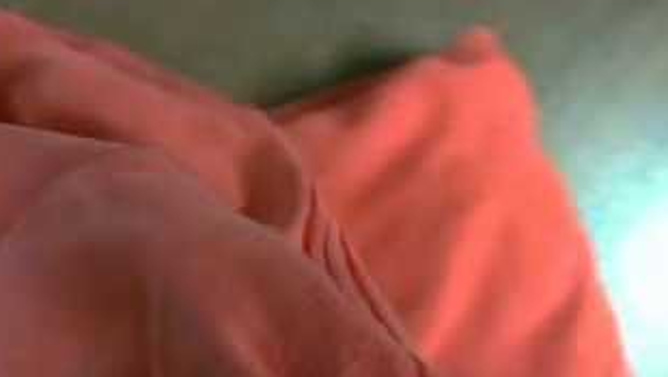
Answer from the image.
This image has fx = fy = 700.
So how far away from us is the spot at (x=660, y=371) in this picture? ~0.309 m
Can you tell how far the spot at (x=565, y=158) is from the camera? ~0.314 m
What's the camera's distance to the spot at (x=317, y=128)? ~0.255 m
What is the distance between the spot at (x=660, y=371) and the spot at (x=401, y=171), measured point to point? ~0.168 m
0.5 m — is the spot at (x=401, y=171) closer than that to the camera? yes
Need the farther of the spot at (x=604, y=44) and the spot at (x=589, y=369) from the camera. the spot at (x=604, y=44)
